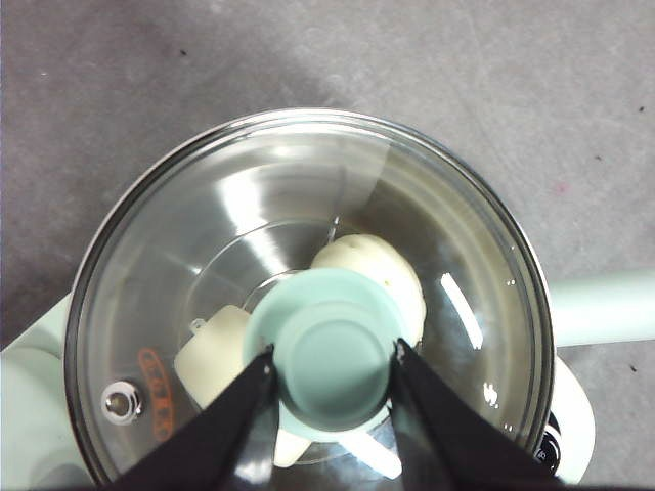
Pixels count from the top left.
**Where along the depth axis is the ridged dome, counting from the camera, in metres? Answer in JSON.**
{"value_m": 0.175}

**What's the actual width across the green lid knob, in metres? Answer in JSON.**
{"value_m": 0.038}

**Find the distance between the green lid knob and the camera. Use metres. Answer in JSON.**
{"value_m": 0.106}

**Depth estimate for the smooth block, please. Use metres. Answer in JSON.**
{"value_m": 0.170}

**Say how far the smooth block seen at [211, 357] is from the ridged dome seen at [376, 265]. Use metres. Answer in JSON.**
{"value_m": 0.069}

